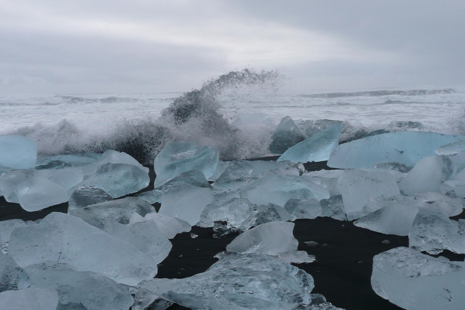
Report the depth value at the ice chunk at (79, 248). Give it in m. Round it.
It's about 2.8 meters away.

